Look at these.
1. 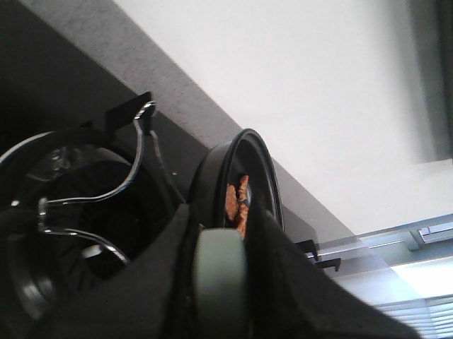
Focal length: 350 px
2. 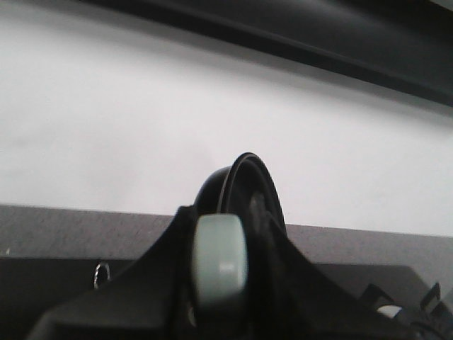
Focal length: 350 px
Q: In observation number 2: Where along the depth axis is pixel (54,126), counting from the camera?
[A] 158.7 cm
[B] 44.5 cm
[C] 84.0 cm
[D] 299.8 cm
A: B
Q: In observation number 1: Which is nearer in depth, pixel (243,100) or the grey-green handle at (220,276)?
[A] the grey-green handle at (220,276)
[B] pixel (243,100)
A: A
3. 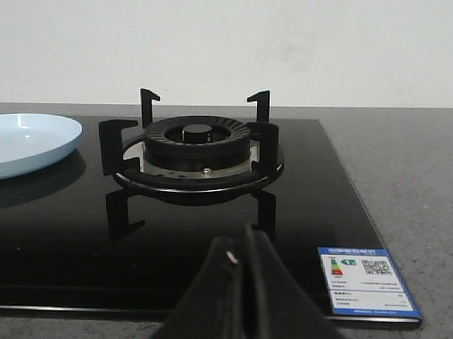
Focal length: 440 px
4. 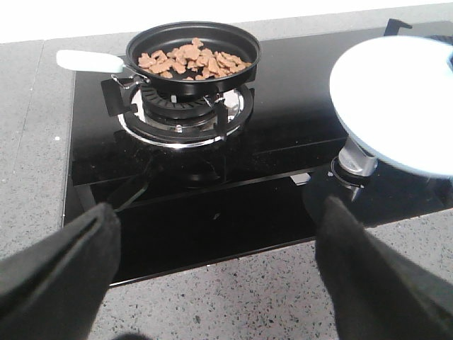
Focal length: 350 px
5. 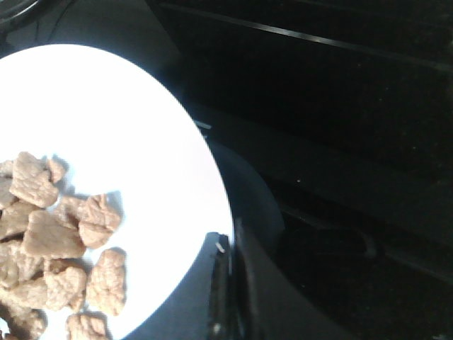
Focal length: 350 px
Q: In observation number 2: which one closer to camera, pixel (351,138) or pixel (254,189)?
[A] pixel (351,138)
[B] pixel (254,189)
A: B
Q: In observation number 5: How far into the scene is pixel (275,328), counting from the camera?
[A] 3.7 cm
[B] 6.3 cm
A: B
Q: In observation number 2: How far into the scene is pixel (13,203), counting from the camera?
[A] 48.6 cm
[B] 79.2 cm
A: A
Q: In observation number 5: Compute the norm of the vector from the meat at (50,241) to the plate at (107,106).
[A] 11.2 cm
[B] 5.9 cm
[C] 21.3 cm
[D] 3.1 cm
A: B
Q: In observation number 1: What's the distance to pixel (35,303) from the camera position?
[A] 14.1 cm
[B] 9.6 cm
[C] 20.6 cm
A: C
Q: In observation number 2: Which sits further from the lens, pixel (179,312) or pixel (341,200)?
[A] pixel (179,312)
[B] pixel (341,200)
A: B
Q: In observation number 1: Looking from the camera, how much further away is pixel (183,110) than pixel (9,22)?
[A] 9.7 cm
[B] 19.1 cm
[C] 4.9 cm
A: B
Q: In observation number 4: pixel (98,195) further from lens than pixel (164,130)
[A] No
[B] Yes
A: A
